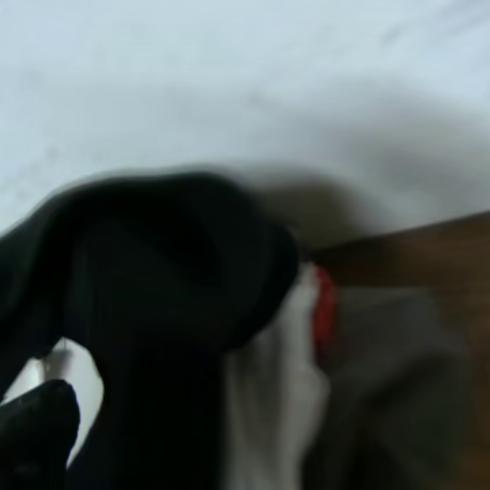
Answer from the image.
**Question:** For this frame, decide whether the end effector is aligned with the cloth near (x=275, y=379) to within 3 centimetres.
**Answer:** No

**Question:** How far should the hand move laterally to line up with the black garment near (x=147, y=297)? In cm, please. Tell me briefly.
**Answer:** I'd say 5.0 centimetres to the left.

**Question:** Along the approach axis only, how far from the fingertips to the black garment near (x=147, y=297)? In cm, please. Tell me briefly.
**Answer:** Looks like 6.4 centimetres.

